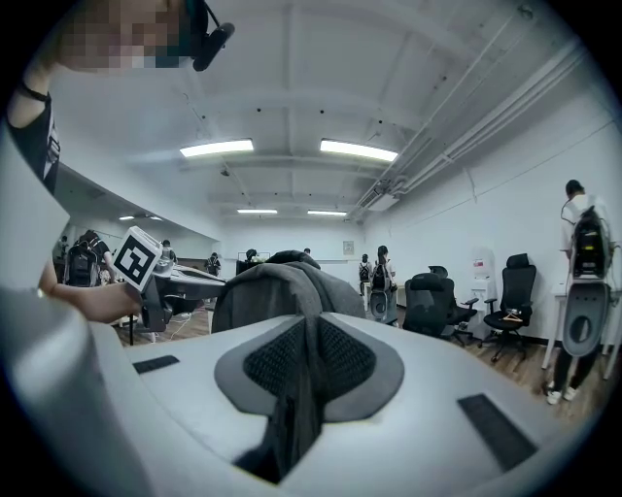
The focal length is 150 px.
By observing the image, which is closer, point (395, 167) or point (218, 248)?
point (395, 167)

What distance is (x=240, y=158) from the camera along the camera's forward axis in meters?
3.018

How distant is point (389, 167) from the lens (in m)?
2.632

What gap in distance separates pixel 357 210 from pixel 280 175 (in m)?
3.231

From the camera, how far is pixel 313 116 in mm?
2265

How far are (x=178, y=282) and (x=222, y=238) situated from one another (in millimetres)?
6590

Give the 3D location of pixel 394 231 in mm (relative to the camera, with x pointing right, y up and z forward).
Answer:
(2573, 385, 4272)

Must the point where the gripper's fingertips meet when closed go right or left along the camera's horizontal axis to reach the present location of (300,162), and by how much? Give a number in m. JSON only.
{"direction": "left", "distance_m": 0.277}

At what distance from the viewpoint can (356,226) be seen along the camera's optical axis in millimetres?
6414

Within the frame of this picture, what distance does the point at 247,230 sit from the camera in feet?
19.149

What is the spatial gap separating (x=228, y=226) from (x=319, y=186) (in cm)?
414.0

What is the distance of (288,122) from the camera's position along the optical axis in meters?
2.373

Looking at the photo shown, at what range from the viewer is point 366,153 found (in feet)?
6.902

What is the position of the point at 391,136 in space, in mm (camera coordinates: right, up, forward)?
(1693, 2310, 2517)

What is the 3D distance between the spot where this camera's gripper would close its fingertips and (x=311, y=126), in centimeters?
338.4

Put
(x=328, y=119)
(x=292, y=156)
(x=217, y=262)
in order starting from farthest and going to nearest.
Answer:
(x=217, y=262)
(x=292, y=156)
(x=328, y=119)

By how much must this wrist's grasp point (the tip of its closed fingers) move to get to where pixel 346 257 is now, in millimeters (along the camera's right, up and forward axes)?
(1452, -540, 5995)

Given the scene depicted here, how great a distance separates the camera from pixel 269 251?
578.1 centimetres

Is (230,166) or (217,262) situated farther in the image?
(217,262)

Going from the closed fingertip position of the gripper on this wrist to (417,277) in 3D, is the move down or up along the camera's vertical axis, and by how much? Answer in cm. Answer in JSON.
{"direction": "down", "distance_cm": 32.1}

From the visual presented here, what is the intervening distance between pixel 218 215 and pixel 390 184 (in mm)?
6202

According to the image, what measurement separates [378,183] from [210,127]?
12.908 feet

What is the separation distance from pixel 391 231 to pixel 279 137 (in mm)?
4150

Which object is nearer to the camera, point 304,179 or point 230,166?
point 230,166

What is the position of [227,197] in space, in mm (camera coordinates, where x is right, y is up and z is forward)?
(-3060, 1678, 4780)

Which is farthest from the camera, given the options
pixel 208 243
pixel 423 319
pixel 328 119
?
pixel 208 243

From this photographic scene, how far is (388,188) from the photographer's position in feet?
11.777
